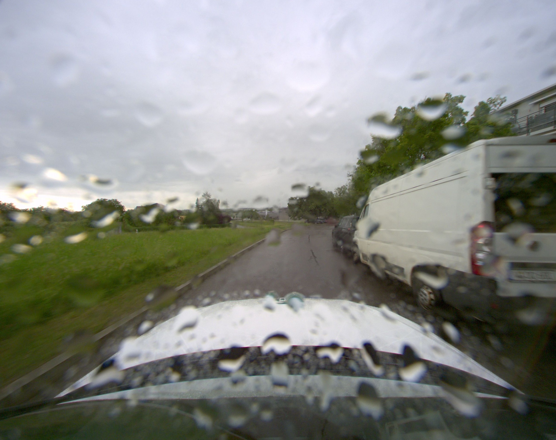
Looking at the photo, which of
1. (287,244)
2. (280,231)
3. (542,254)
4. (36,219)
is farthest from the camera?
(36,219)

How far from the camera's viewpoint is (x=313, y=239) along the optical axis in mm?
15879

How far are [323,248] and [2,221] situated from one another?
336 ft

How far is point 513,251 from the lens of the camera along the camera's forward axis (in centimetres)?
239

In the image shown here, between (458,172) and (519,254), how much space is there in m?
1.12

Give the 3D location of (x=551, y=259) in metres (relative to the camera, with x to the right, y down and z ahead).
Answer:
(3.06, 0.46, 2.36)

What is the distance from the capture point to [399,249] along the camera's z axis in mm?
3957

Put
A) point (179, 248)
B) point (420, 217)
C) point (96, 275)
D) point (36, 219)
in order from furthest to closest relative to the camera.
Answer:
point (36, 219), point (179, 248), point (96, 275), point (420, 217)

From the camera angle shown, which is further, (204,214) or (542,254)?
(204,214)

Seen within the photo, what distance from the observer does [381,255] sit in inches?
184

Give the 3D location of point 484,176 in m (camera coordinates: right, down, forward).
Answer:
(2.36, -0.48, 2.43)

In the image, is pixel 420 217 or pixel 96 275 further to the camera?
pixel 96 275

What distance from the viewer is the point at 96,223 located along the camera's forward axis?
79.9 meters

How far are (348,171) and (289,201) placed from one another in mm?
33675

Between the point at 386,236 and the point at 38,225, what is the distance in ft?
328

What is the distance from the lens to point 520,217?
2.39 meters

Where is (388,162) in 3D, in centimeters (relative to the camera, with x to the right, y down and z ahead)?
(412, -215, 806)

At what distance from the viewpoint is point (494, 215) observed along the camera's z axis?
8.01 ft

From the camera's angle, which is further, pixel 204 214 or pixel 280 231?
pixel 204 214

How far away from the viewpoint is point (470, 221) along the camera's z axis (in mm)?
2436

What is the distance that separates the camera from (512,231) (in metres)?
2.38

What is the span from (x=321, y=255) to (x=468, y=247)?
655 centimetres

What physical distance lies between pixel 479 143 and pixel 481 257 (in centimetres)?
135
